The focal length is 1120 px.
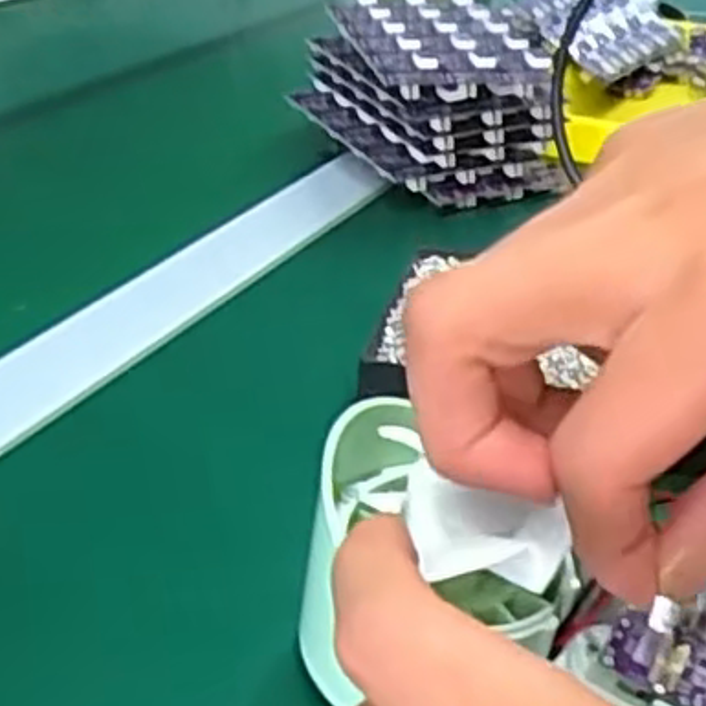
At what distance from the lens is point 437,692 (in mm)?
163

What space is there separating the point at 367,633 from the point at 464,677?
0.058 feet

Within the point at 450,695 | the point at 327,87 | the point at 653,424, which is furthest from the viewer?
the point at 327,87

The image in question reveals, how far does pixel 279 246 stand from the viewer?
1.571ft

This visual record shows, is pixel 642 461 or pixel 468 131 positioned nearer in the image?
pixel 642 461

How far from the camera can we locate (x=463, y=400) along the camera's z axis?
21.4cm

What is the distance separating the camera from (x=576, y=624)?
0.824 feet

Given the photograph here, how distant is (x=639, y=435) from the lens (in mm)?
203

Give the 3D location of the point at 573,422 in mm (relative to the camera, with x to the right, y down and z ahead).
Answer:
(42, 13, 213)

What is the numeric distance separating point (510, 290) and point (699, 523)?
61 millimetres

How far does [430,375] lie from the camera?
0.211 m

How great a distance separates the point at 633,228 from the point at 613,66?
45.3cm

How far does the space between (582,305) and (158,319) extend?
0.804 feet

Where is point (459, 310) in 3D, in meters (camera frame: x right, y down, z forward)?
(0.020, -0.008, 0.208)

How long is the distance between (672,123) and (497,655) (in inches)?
4.85

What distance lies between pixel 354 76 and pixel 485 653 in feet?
1.351

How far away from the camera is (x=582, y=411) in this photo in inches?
8.37

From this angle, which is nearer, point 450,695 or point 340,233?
point 450,695

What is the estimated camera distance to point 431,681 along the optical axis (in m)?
0.164

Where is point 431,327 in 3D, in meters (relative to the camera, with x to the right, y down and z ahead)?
(0.015, -0.005, 0.209)

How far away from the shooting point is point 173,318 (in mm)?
424

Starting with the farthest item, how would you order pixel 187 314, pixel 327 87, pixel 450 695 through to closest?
pixel 327 87, pixel 187 314, pixel 450 695

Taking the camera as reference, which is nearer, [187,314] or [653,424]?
[653,424]
